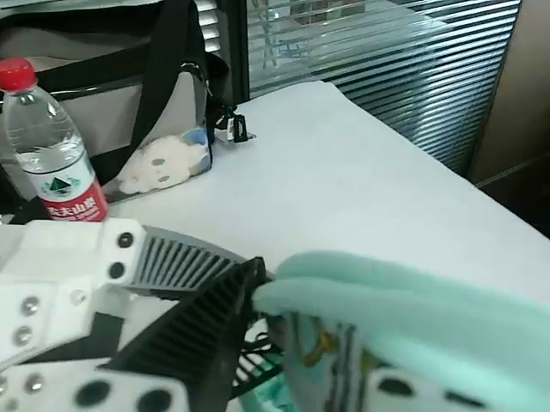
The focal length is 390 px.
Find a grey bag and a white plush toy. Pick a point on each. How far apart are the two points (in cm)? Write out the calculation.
Grey bag: at (121, 77), depth ≈ 42.6 cm
White plush toy: at (164, 167), depth ≈ 51.9 cm
Offset in the image plane ≈ 9.1 cm
Depth offset = 51.9 − 42.6 = 9.3 cm
Total distance = √(offset in the image plane² + depth offset²) = √(9.1² + 9.3²) = 13.0 cm
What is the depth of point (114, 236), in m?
0.132
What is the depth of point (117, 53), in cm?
43.5
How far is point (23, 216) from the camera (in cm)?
44.5
